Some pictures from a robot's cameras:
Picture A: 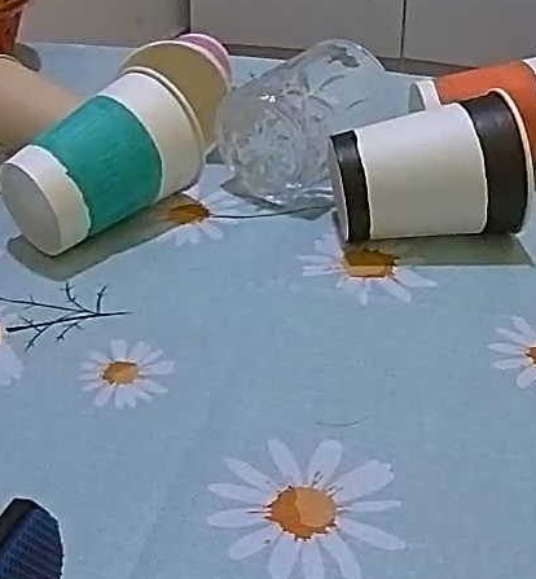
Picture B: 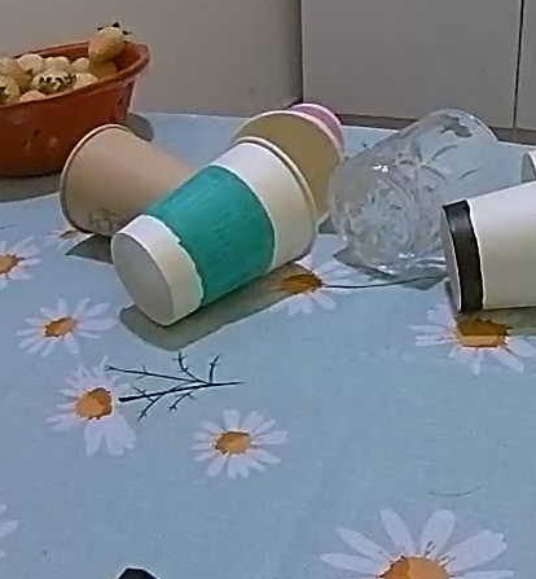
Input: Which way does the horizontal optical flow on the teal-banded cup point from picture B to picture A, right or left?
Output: Left
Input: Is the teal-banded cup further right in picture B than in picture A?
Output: Yes
